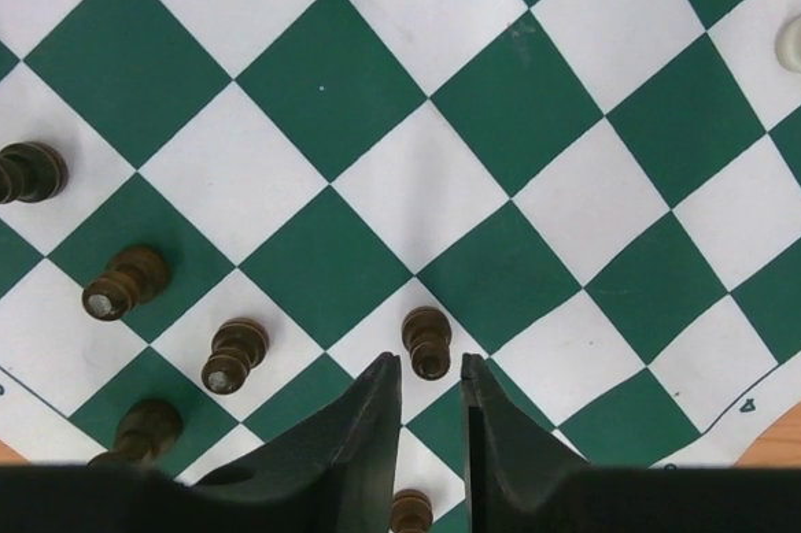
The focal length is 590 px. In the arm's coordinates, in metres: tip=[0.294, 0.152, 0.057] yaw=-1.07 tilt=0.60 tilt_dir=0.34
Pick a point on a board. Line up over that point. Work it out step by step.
Board: pixel (513, 144)
Where the gripper would land: (424, 337)
Gap right in the picture ≈ 0.027 m
Gap up in the picture ≈ 0.054 m
Picture right, in the arm's axes = (cos(yaw), sin(yaw)) = (cos(-1.07), sin(-1.07)) = (0.480, -0.877)
Picture up, in the arm's axes = (-sin(yaw), cos(yaw)) = (0.877, 0.480)
Move = gap right * picture right + gap up * picture up = 0.027 * (0.480, -0.877) + 0.054 * (0.877, 0.480) = (0.060, 0.002) m
New position = tip + move = (0.294, 0.152) + (0.060, 0.002) = (0.354, 0.154) m
Distance to move = sqrt(0.060^2 + 0.002^2) = 0.060 m
Lined up already (within 0.02 m)? 0.060 >= 0.02, so no
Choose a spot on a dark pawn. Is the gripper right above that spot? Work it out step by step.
Dark pawn: pixel (21, 174)
Where the gripper would land: (424, 337)
Gap right in the picture ≈ -0.098 m
Gap up in the picture ≈ 0.047 m
Picture right, in the arm's axes = (cos(yaw), sin(yaw)) = (cos(-1.07), sin(-1.07)) = (0.480, -0.877)
Picture up, in the arm's axes = (-sin(yaw), cos(yaw)) = (0.877, 0.480)
Move = gap right * picture right + gap up * picture up = -0.098 * (0.480, -0.877) + 0.047 * (0.877, 0.480) = (-0.006, 0.109) m
New position = tip + move = (0.294, 0.152) + (-0.006, 0.109) = (0.288, 0.261) m
Distance to move = sqrt((-0.006)^2 + 0.109^2) = 0.109 m
Lined up (within 0.02 m)? 0.109 >= 0.02, so no
